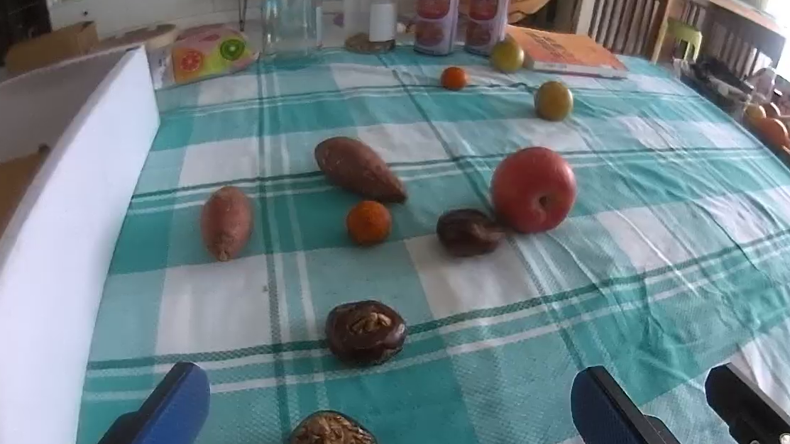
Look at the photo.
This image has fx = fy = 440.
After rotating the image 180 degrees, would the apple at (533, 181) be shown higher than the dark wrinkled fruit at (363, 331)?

No

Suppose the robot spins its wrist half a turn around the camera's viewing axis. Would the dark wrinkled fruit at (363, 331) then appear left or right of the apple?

Right

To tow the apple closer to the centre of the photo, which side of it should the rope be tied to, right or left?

Left

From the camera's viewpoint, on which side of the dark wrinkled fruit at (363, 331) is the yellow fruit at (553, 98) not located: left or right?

Left

